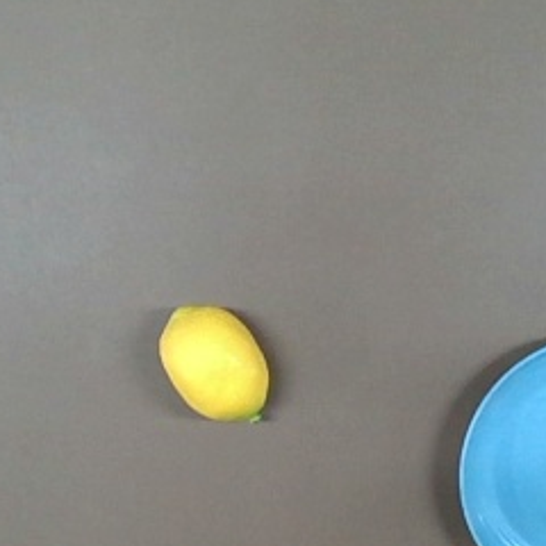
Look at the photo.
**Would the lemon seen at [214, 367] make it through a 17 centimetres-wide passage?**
yes

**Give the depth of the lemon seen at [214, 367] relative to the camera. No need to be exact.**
It's roughly 58 centimetres from the lens.

